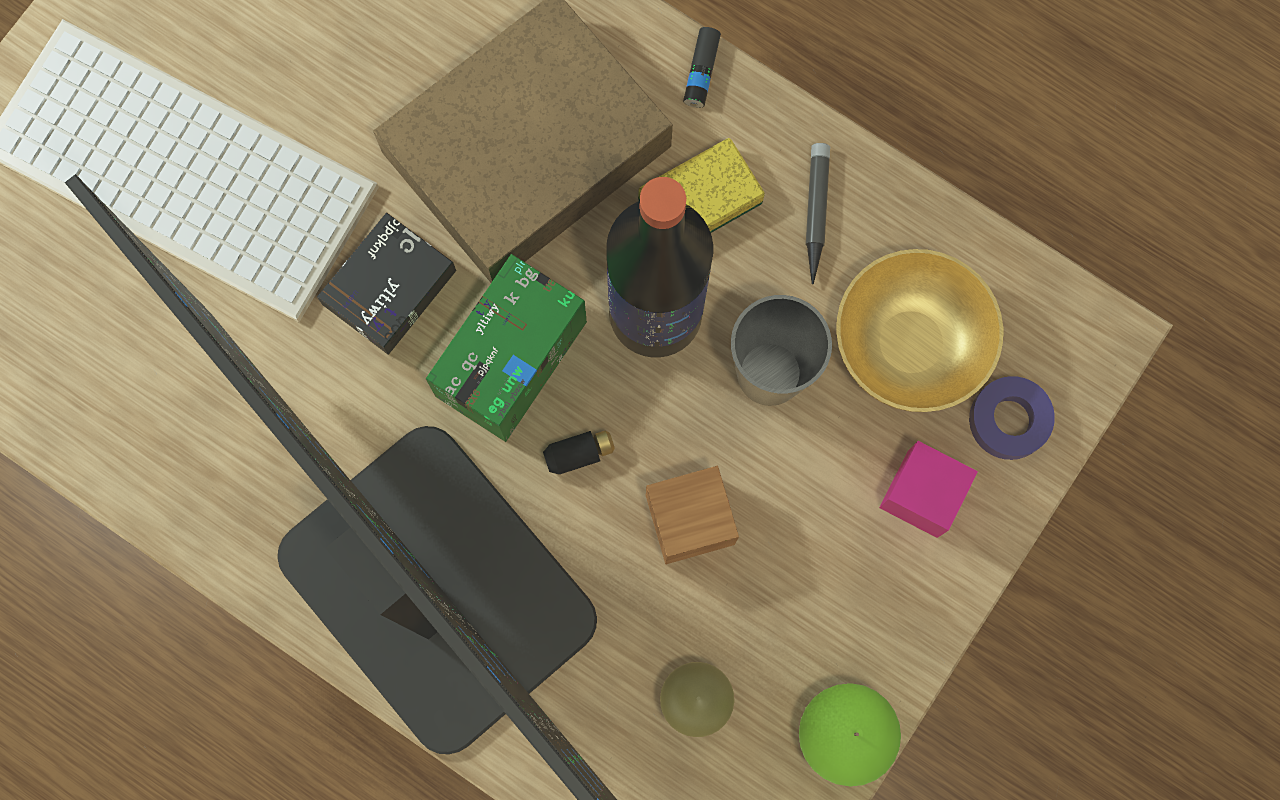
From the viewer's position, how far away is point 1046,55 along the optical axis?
2.323 metres

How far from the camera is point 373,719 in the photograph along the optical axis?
2151 mm

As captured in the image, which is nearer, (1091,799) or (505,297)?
(505,297)

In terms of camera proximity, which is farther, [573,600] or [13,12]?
[13,12]

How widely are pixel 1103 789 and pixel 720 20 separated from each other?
3.613 ft

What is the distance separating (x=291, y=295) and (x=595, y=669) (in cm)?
38.5

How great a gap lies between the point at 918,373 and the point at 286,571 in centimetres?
52.6

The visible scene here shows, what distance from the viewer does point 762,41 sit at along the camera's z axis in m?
2.324

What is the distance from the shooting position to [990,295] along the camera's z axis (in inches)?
54.21

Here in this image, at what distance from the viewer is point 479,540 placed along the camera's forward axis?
4.508 ft

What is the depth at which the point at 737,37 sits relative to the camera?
7.628 feet

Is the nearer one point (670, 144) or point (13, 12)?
point (670, 144)

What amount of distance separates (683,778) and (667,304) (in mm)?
376

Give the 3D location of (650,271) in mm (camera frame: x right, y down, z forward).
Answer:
(7, -89, 1205)

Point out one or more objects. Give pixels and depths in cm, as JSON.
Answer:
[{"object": "plug", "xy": [577, 451], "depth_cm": 137.3}]

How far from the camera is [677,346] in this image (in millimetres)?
1392

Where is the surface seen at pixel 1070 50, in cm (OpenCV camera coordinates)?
(57.2, -46.5, 232.5)

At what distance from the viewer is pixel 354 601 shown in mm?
1364
